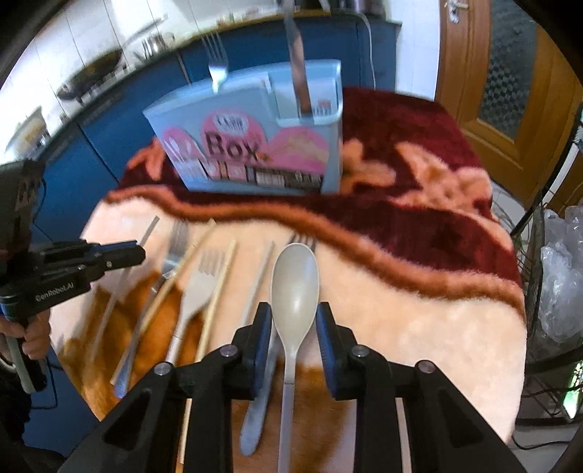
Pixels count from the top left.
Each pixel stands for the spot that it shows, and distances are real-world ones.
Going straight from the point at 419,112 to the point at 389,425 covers 40.0 cm.
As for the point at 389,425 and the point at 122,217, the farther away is the point at 122,217.
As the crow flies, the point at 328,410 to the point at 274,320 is 6.7 cm.
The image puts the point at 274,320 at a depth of 12.7 cm.
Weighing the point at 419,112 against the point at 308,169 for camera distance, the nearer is the point at 308,169.
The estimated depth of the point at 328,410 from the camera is 11.0 cm.
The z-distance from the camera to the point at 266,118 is 14.5 cm.
